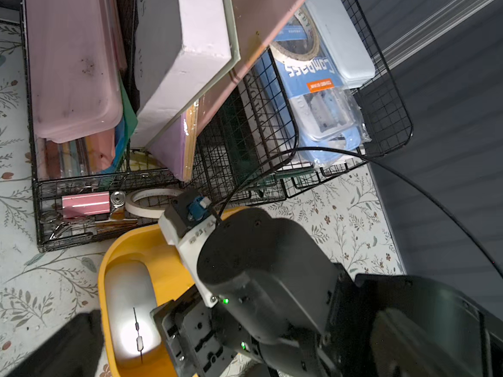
Need the left-right offset of the grey mouse at (129, 286) wrt the fingertips. Give it in millimetres.
Left 121mm.
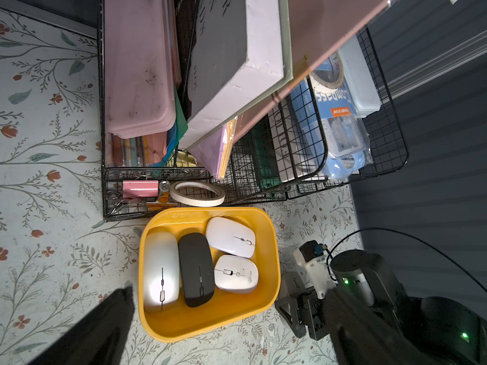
Need the left-right offset of the black mouse at (197, 268) wrt the fingertips. Give it in millimetres.
Left 46mm.
